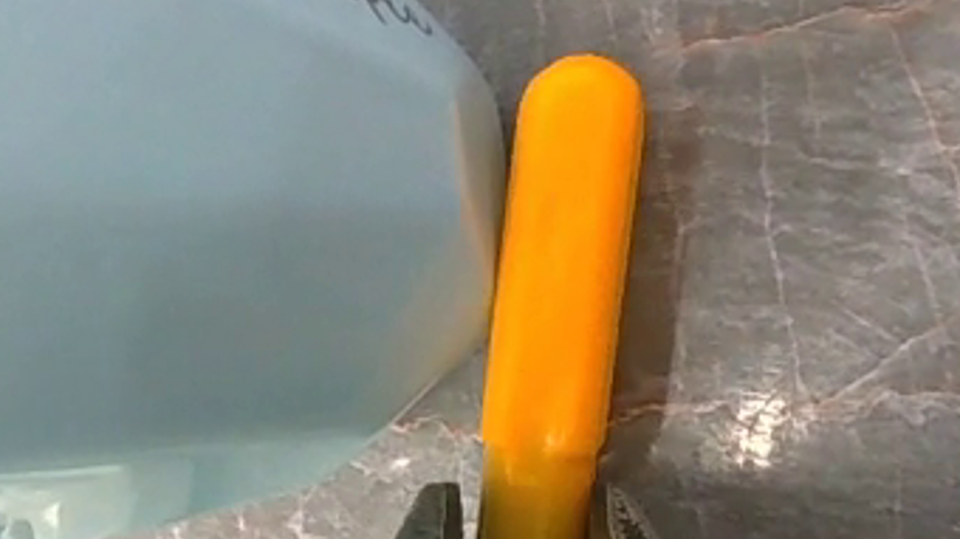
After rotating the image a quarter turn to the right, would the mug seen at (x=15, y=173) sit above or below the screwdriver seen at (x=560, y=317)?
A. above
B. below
A. above
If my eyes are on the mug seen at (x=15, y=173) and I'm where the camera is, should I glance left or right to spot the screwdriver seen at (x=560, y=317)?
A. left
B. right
B. right
